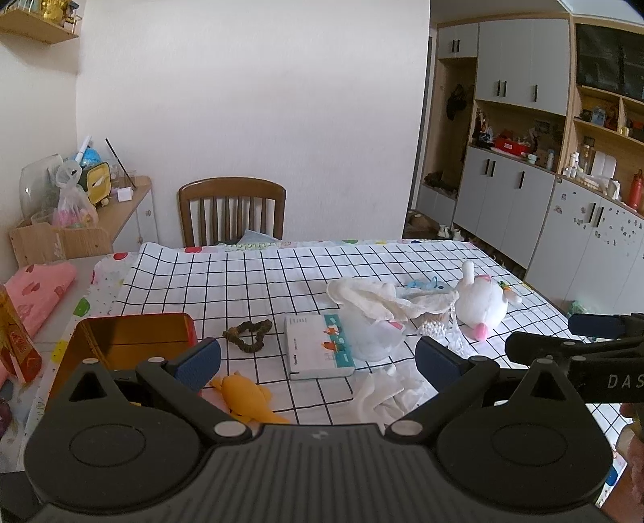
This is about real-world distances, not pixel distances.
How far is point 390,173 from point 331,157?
342 millimetres

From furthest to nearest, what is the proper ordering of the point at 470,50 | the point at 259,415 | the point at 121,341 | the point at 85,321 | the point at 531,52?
the point at 470,50 > the point at 531,52 > the point at 121,341 > the point at 85,321 > the point at 259,415

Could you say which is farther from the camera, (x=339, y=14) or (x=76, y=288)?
(x=339, y=14)

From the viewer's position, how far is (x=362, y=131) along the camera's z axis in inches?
52.25

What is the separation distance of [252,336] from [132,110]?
1134mm

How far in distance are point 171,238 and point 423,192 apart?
2760 mm

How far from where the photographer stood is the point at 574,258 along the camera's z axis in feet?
5.169

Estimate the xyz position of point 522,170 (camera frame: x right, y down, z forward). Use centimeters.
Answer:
(162.8, -78.2, 192.6)

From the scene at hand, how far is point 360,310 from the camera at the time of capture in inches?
19.06

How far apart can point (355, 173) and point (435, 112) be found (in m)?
2.242

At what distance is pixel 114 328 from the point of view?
358 mm

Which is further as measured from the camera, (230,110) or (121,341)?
(230,110)

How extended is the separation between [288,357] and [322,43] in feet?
4.239

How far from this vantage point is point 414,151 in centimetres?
146.5

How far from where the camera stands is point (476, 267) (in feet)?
2.359

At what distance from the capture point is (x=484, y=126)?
235.6cm

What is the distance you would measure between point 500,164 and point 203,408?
2.746 meters

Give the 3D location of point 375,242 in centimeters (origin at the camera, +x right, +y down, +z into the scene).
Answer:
(14.7, -6.6, 78.5)

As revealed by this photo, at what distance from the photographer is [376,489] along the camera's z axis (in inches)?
1.65

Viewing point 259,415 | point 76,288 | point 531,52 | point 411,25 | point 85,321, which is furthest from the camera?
point 531,52

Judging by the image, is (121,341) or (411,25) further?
(411,25)

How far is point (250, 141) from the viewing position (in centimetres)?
120.0

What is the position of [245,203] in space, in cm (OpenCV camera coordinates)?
(-32.0, -27.9, 125.9)
